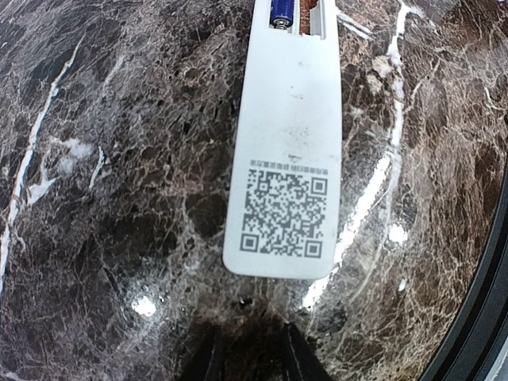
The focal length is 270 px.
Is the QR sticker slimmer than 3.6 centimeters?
yes

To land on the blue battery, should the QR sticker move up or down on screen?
up

